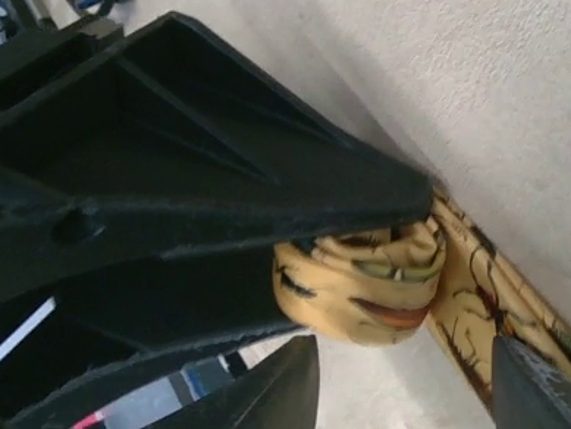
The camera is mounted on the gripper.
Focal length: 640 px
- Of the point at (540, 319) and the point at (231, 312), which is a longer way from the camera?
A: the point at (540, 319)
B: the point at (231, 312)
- B: the point at (231, 312)
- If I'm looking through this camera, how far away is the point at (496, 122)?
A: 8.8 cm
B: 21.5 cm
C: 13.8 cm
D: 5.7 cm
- C: 13.8 cm
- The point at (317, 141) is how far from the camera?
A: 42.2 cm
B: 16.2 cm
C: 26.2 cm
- B: 16.2 cm
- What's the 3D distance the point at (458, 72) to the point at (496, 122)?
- 1.6 cm
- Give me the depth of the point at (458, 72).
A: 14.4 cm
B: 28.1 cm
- A: 14.4 cm
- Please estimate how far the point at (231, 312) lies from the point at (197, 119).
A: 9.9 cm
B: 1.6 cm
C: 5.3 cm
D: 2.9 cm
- C: 5.3 cm
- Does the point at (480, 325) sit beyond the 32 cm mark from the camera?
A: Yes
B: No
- B: No
